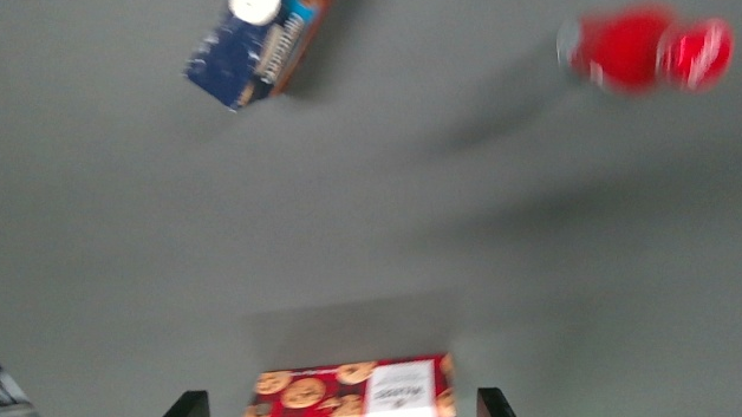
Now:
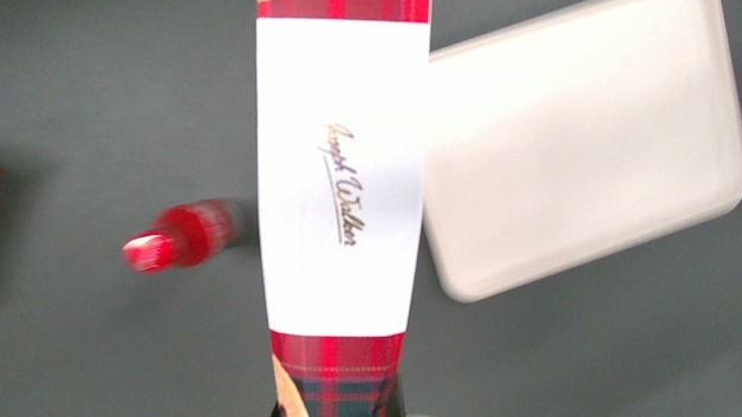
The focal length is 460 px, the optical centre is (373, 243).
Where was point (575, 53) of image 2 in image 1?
out of view
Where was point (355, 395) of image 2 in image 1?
moved
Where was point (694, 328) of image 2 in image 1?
out of view
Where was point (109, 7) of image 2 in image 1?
out of view
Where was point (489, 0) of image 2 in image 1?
out of view
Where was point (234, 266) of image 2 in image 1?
[599, 124]
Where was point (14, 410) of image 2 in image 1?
[321, 205]
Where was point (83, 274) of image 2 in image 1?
[437, 86]
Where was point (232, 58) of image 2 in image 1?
out of view
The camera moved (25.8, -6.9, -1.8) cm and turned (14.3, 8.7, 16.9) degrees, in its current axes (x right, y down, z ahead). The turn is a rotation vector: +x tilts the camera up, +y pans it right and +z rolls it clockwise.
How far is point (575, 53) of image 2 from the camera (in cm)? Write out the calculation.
Same point in image 1: out of view, so can't triangulate
Depth by eye ≈ 45.0 cm
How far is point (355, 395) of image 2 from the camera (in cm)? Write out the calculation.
Same point in image 1: it moved, so can't triangulate
Depth by eye ≈ 11.2 cm
